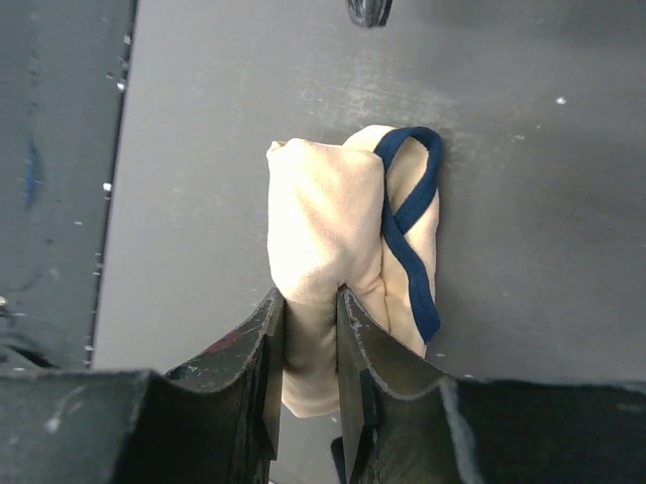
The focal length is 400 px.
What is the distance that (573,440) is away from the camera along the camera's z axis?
3.1 centimetres

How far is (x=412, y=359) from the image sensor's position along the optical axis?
8.3cm

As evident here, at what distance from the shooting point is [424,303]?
13.9 centimetres

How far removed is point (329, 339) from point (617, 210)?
10.1cm

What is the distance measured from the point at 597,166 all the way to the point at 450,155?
0.045 metres

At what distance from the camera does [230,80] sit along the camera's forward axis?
0.175m

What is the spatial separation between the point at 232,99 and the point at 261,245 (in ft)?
0.219

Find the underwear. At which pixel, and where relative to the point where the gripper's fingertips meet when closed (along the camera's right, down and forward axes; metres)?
[328, 222], offset (0.006, -0.028, -0.022)

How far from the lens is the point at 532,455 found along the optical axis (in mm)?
30

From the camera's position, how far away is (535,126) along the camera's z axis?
0.130 m

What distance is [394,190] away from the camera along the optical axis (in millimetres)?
142

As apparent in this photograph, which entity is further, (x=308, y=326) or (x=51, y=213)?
(x=51, y=213)

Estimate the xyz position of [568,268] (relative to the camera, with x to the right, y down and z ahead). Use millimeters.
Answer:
(83, 8, 132)

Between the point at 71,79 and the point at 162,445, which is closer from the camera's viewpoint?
the point at 162,445

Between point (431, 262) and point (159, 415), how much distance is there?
122 mm

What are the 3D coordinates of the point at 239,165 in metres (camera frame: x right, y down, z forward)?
(-0.038, -0.036, 0.179)

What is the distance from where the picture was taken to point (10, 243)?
25.1 centimetres

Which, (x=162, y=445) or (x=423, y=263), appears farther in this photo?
(x=423, y=263)
